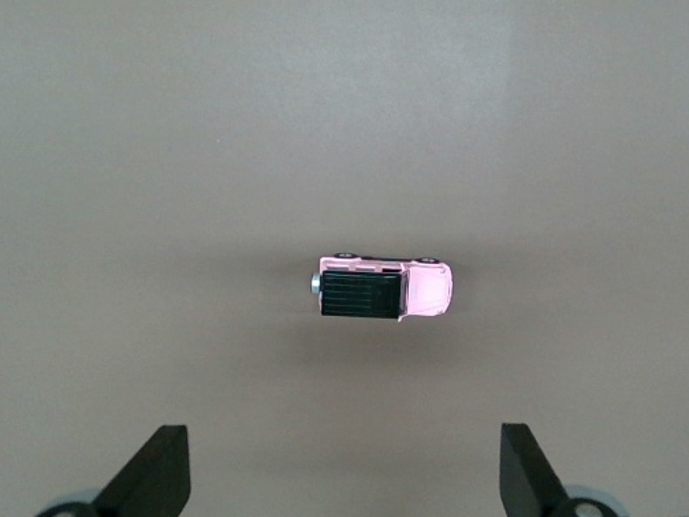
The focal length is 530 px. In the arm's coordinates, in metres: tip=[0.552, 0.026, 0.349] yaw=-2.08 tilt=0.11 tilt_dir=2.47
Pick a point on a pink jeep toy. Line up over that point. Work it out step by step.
Pink jeep toy: at (357, 286)
Where the gripper would land: (374, 227)
Gap right in the picture ~ -0.015 m
Gap up in the picture ~ -0.041 m
Picture right, in the arm's axes = (cos(yaw), sin(yaw)) = (cos(-2.08), sin(-2.08)) = (-0.487, -0.873)
Picture up, in the arm's axes = (-sin(yaw), cos(yaw)) = (0.873, -0.487)
Move = gap right * picture right + gap up * picture up = -0.015 * (-0.487, -0.873) + (-0.041) * (0.873, -0.487) = (-0.028, 0.033) m
Target = tip + move = (0.552, 0.026) + (-0.028, 0.033) = (0.524, 0.059) m
Length of the move = sqrt((-0.028)**2 + 0.033**2) = 0.043 m
Lined up already (within 0.02 m)? 0.043 >= 0.02, so no
